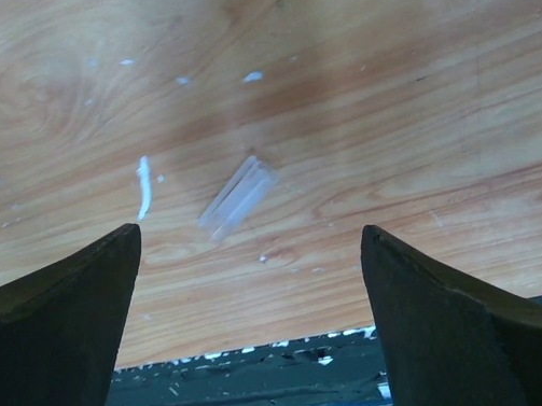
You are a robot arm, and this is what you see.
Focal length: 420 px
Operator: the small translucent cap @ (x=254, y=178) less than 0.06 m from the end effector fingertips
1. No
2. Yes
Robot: 2. Yes
